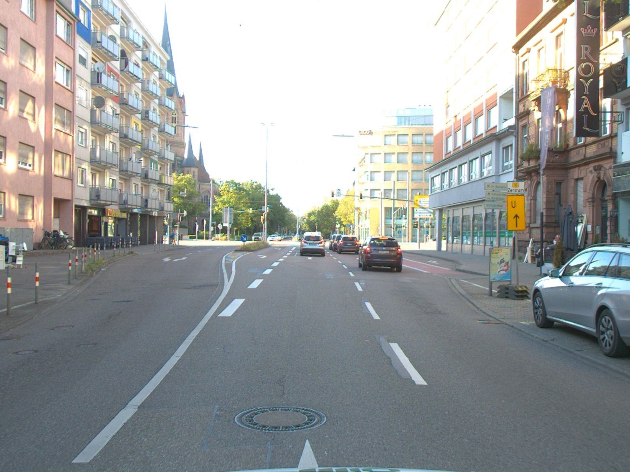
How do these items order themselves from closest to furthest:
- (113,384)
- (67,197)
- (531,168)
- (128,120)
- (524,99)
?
1. (113,384)
2. (531,168)
3. (524,99)
4. (67,197)
5. (128,120)

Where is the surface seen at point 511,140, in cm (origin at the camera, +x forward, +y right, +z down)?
(4093, 1267, -589)

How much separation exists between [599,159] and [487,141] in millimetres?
16399

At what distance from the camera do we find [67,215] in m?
44.0

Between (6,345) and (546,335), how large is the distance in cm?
857

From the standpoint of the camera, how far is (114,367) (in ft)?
25.1

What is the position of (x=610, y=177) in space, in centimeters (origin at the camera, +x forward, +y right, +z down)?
(2791, 1297, -246)

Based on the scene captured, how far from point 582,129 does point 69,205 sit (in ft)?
109

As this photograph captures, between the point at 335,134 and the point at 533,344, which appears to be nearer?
the point at 533,344

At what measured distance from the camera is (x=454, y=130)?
57.3 metres

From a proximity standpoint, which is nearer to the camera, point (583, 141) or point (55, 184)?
point (583, 141)

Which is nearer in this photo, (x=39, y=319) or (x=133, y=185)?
(x=39, y=319)

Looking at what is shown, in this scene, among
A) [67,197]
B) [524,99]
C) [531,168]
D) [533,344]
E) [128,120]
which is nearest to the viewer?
[533,344]

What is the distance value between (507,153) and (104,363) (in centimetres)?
3799

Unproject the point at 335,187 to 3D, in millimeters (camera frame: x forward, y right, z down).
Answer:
(73705, 2410, -5414)

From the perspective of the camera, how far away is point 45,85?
132 feet

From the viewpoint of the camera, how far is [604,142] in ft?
93.9

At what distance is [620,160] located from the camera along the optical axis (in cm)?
2730

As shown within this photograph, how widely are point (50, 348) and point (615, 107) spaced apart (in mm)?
26084

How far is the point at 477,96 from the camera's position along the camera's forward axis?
5052cm

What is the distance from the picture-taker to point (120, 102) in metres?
55.8

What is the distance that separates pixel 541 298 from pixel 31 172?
34261 millimetres

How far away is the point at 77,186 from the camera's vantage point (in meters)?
45.5
